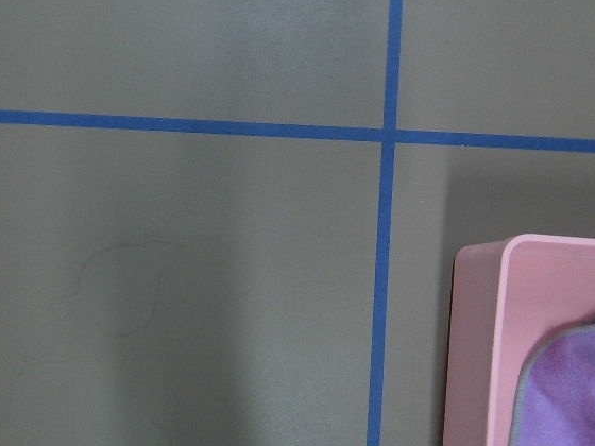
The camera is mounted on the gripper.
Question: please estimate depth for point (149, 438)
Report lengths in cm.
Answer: About 36.5 cm.

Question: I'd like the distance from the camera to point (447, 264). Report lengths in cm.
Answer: About 37.3 cm.

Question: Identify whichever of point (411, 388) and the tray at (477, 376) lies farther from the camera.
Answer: Point (411, 388).

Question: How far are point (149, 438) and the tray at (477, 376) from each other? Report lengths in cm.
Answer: About 24.0 cm.

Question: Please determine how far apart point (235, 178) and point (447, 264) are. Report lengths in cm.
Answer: About 17.2 cm.

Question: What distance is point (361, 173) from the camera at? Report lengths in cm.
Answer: About 37.2 cm.

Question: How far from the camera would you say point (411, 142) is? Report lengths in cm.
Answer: About 37.3 cm.

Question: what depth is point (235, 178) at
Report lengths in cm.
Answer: About 37.0 cm.

